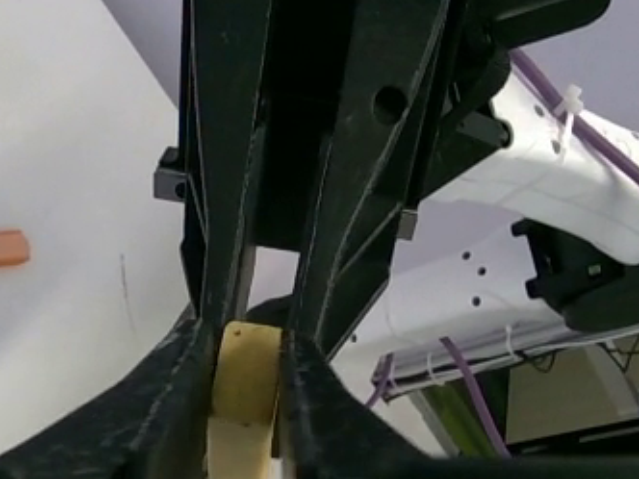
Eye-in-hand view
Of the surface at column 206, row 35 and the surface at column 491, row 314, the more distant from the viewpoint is the surface at column 491, row 314.
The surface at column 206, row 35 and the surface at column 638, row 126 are 0.67 m apart.
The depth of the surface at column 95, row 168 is 0.69 m.
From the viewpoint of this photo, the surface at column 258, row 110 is 0.18 m away.
